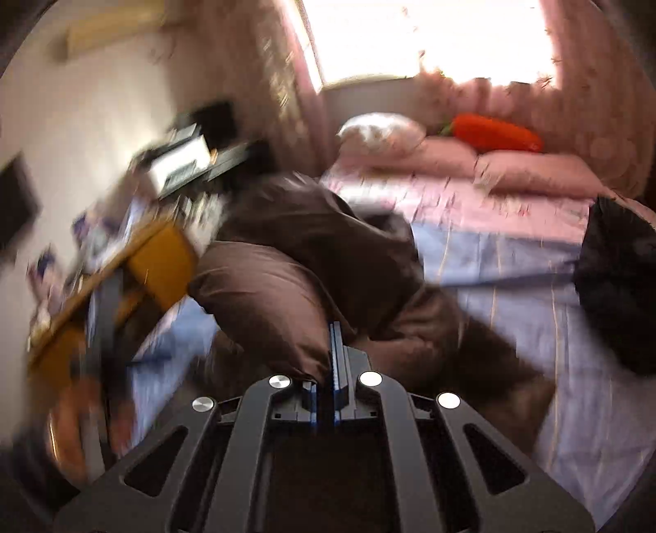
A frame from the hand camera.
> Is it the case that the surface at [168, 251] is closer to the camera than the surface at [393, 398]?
no
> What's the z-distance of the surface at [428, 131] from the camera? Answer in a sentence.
The surface at [428, 131] is at a depth of 134.1 cm.
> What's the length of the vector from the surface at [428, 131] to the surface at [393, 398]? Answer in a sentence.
The real-world distance between the surface at [428, 131] and the surface at [393, 398] is approximately 168.0 cm.
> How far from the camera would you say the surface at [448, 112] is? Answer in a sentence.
The image puts the surface at [448, 112] at a depth of 119.5 cm.
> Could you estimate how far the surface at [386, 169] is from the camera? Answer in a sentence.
The distance from the camera to the surface at [386, 169] is 128.1 cm.
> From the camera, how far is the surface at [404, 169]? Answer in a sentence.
From the lens, the surface at [404, 169] is about 122.9 cm away.
